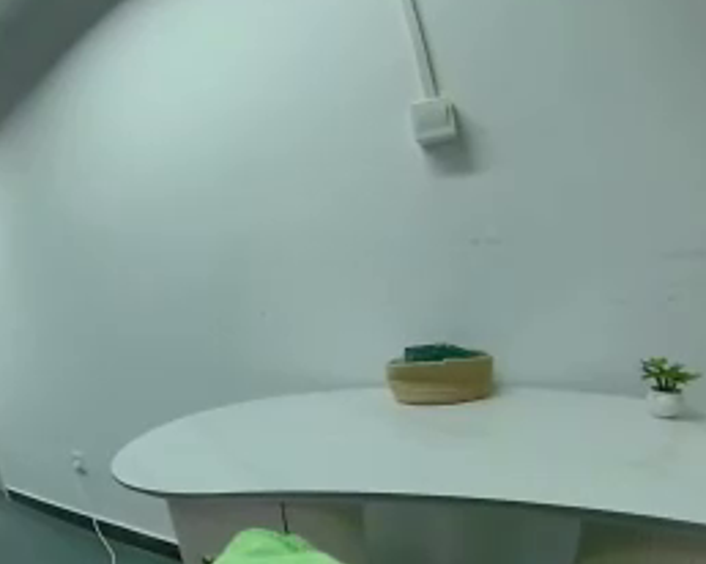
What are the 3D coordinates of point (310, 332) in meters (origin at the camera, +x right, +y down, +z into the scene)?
(-0.110, 0.130, 1.093)

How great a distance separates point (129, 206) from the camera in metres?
1.339

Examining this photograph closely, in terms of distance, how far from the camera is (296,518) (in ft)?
1.844

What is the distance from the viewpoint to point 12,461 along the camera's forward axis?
188.0 centimetres

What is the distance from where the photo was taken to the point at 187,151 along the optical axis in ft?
4.056

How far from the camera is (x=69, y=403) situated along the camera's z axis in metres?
1.551

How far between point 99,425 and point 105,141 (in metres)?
1.154

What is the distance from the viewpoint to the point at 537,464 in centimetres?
49.0

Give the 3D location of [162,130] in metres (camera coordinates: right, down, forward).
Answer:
(-0.574, -0.517, 1.274)

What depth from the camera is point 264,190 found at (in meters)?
1.139

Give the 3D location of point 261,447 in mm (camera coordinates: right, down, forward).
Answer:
(-148, 271, 634)

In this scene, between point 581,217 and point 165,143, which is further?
point 165,143

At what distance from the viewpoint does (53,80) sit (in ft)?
4.960

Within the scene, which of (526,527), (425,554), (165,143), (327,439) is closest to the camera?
(327,439)

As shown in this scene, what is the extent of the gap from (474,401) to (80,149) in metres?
1.621

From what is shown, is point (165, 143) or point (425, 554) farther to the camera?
point (165, 143)

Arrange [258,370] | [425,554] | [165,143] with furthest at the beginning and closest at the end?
[165,143] → [258,370] → [425,554]

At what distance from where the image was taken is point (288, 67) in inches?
43.53

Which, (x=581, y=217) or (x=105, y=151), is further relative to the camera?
(x=105, y=151)

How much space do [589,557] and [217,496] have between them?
1.841ft

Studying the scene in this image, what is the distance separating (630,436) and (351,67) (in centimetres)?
96.7

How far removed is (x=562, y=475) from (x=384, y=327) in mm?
606

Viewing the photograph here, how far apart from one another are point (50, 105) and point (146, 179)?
2.505 feet
